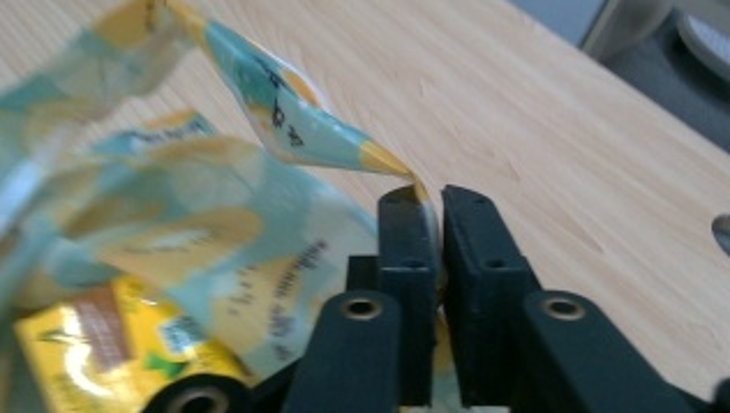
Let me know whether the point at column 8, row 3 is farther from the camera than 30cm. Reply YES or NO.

YES

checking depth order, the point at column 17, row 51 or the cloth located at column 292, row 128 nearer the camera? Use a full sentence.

Checking the point at column 17, row 51 against the cloth located at column 292, row 128, the one with less depth is the cloth located at column 292, row 128.

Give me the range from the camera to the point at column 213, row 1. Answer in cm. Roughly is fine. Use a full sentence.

Looking through the camera, the point at column 213, row 1 is about 41cm away.

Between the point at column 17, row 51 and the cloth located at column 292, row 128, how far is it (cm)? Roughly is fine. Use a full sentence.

A string stretched from the cloth located at column 292, row 128 to the point at column 17, row 51 would measure 31cm.

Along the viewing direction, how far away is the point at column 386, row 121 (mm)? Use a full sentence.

From the viewpoint of this photo, the point at column 386, row 121 is 357mm away.

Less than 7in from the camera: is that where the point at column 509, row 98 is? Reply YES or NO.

NO

